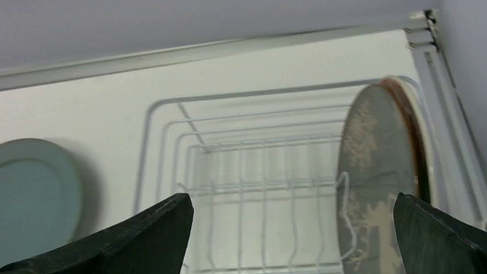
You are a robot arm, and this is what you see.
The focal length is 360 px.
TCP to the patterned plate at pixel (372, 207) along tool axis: 0.105 m
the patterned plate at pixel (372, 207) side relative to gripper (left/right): right
